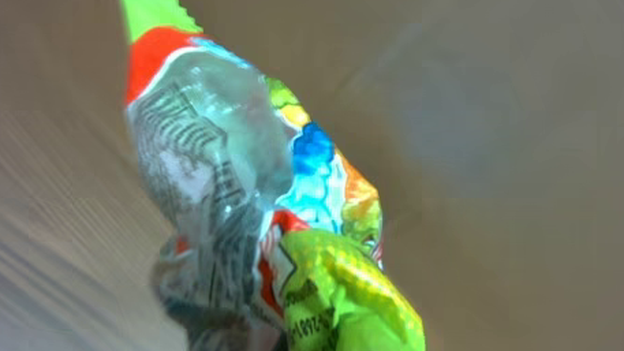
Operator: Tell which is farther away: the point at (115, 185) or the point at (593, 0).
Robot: the point at (115, 185)
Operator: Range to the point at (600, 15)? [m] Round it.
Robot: 0.30 m
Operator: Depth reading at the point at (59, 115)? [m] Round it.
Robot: 0.43 m
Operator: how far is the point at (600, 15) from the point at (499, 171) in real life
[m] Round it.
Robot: 0.15 m
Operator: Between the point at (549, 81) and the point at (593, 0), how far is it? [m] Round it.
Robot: 0.06 m
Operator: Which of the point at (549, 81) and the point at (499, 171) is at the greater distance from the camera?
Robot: the point at (499, 171)
